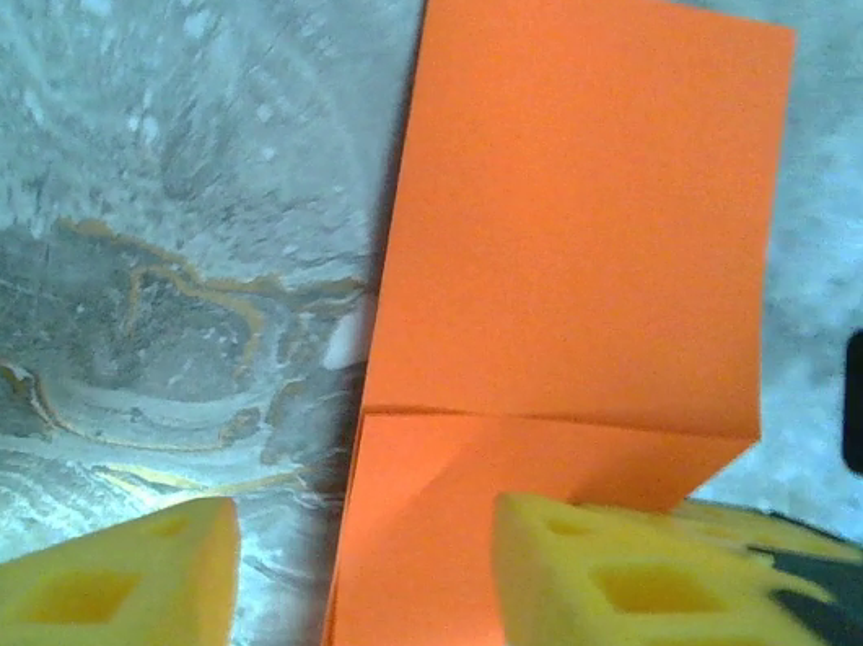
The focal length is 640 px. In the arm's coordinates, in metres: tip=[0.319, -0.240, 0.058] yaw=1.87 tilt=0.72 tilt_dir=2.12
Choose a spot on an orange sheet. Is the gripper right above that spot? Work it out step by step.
Orange sheet: pixel (567, 329)
Spot straight below the gripper: (222, 425)
Gap right in the image ≈ 0.081 m
Gap up in the image ≈ 0.006 m
Image right, in the arm's axes = (cos(yaw), sin(yaw)) = (cos(1.87), sin(1.87)) = (-0.295, 0.956)
Image up, in the arm's axes = (-sin(yaw), cos(yaw)) = (-0.956, -0.295)
Move = gap right × image right + gap up × image up = 0.081 × (-0.295, 0.956) + 0.006 × (-0.956, -0.295) = (-0.030, 0.076) m
Target = tip + move = (0.319, -0.240) + (-0.030, 0.076) = (0.289, -0.164) m
Length of the move = √((-0.030)² + 0.076²) = 0.082 m
Lined up (within 0.02 m)? 0.082 ≥ 0.02, so no
